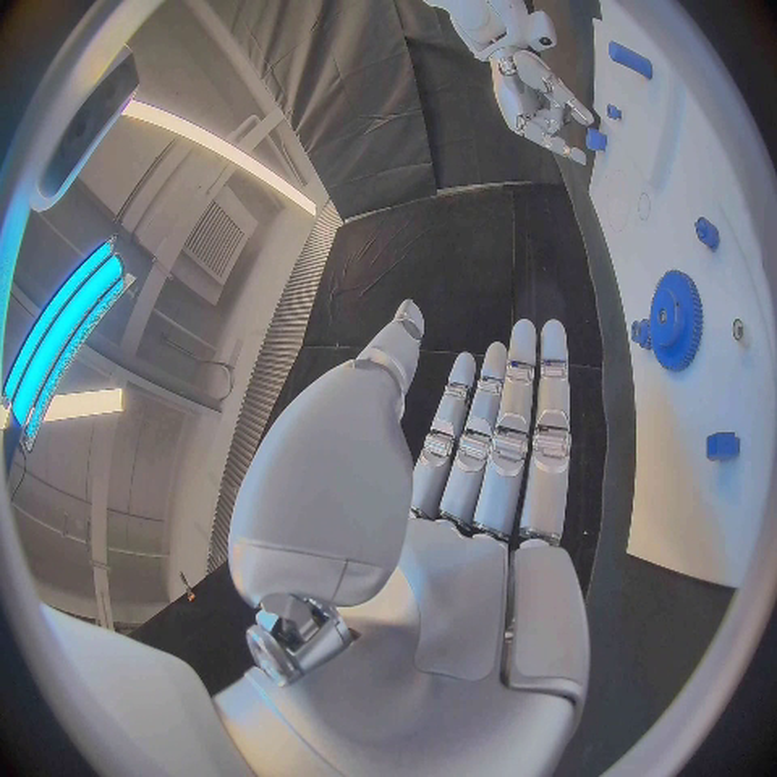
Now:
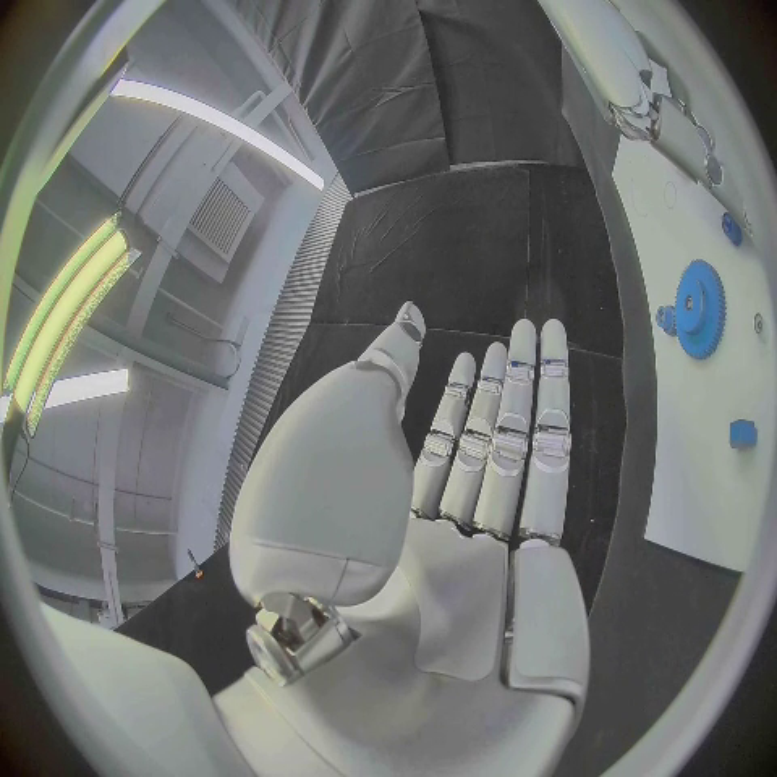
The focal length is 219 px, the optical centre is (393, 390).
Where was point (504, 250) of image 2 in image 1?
[489, 270]
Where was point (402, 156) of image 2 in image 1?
[391, 181]
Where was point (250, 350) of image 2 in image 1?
[243, 373]
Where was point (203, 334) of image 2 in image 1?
[196, 356]
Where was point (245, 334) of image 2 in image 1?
[238, 356]
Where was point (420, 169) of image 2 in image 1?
[408, 194]
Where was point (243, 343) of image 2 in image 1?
[236, 366]
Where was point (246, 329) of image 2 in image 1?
[240, 351]
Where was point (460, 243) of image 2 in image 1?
[447, 266]
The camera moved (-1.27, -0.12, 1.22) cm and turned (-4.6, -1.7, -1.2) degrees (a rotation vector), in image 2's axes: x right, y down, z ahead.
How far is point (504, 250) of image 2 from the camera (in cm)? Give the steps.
Match in image 1: (489, 270)
Lens distortion: too large to triangulate
Depth ~ 69.9 cm
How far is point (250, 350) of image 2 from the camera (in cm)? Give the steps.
Match in image 1: (243, 373)
Lens distortion: too large to triangulate
Depth ~ 134.3 cm
